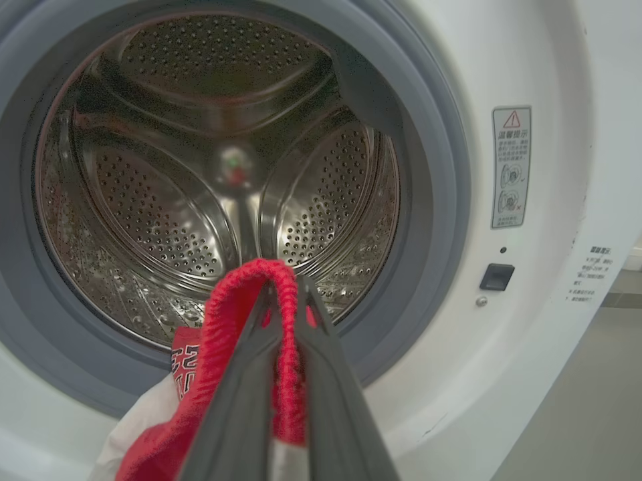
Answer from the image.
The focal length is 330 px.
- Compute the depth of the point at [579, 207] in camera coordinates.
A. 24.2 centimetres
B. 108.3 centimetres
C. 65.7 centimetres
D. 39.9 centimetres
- A
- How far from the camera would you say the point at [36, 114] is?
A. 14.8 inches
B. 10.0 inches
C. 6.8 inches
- C
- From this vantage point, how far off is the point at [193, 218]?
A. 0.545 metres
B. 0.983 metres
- A
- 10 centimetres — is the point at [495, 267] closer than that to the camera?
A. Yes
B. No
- B
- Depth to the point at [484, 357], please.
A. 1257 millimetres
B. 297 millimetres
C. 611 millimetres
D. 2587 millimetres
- B
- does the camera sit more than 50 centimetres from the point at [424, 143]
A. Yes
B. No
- B
